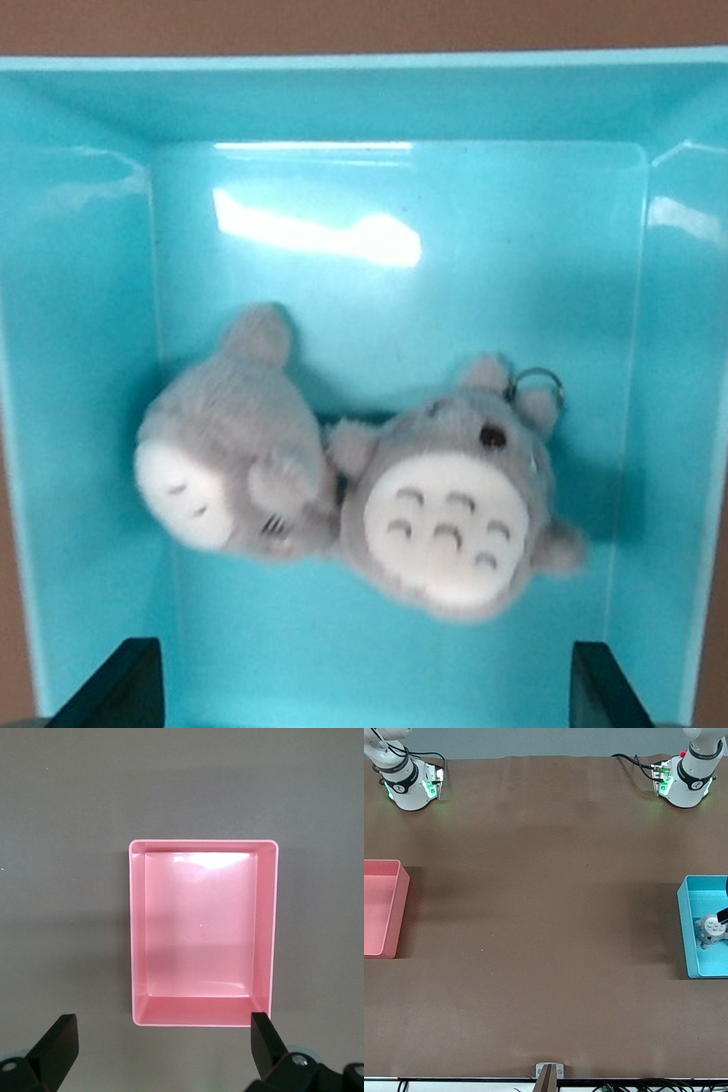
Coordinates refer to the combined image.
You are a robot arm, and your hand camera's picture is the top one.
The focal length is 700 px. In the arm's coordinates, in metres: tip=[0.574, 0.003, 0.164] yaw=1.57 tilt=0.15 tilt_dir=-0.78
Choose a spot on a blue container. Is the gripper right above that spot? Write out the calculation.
Blue container: at (719, 375)
Going straight down, the gripper lands at: (410, 535)
Gap right in the image ≈ 0.102 m
Gap up in the image ≈ 0.062 m
Image right, in the arm's axes = (cos(yaw), sin(yaw)) = (cos(1.57), sin(1.57)) = (0.001, 1.000)
Image up, in the arm's axes = (-sin(yaw), cos(yaw)) = (-1.000, 0.001)
Move = gap right × image right + gap up × image up = 0.102 × (0.001, 1.000) + 0.062 × (-1.000, 0.001) = (-0.062, 0.102) m
Goal = tip + move = (0.574, 0.003) + (-0.062, 0.102) = (0.512, 0.105) m
Length of the move = √((-0.062)² + 0.102²) = 0.119 m
Lined up (within 0.02 m)? 0.119 ≥ 0.02, so no
